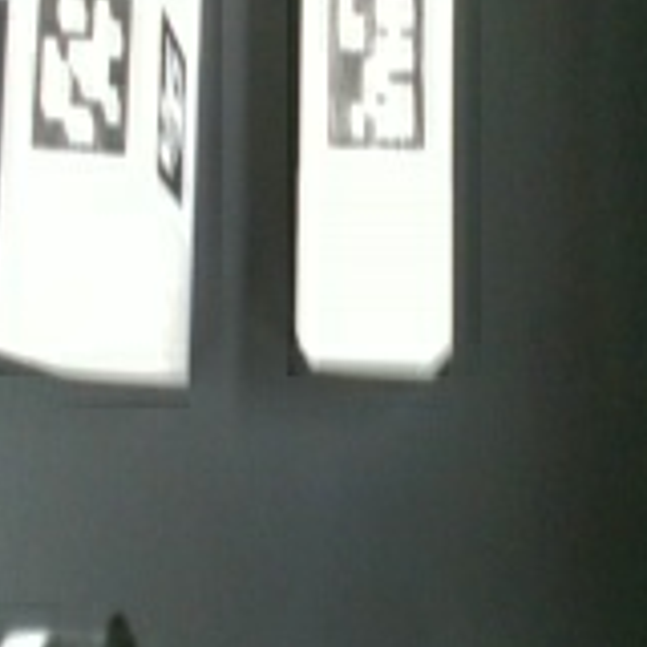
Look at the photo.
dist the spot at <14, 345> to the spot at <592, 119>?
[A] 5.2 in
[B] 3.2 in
[A]
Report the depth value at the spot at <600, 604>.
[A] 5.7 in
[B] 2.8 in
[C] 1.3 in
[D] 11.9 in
[A]
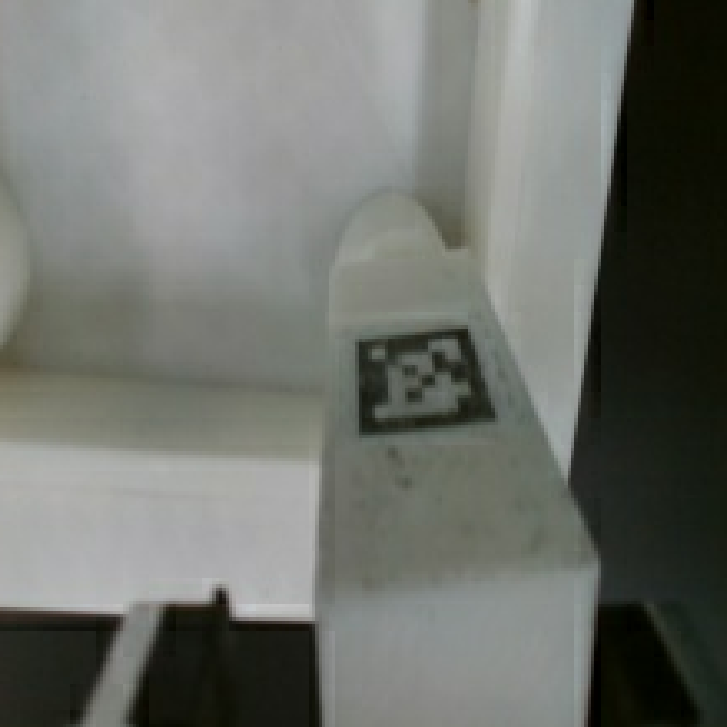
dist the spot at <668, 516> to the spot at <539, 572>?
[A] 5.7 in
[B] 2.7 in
[A]
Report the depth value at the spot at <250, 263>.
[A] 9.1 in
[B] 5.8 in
[B]
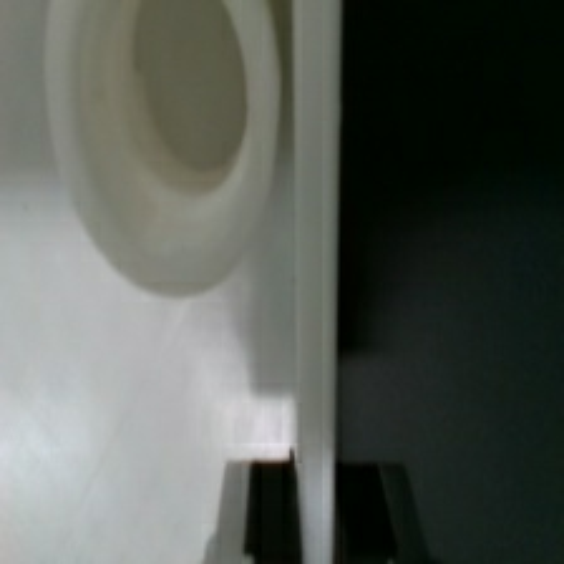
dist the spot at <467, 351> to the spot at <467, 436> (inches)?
0.7 in
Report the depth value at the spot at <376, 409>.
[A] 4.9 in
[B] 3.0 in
[A]
